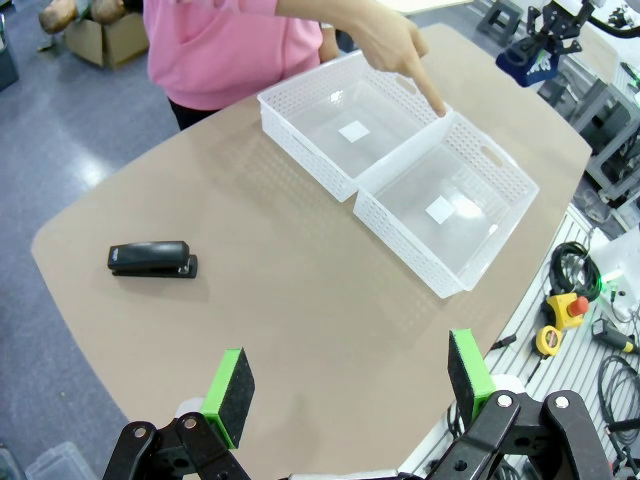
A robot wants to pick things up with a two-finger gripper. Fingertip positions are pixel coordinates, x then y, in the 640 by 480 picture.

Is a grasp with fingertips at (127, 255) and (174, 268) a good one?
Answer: No

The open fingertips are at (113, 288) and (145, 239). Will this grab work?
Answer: Yes

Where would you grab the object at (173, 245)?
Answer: [[150, 287], [151, 238]]

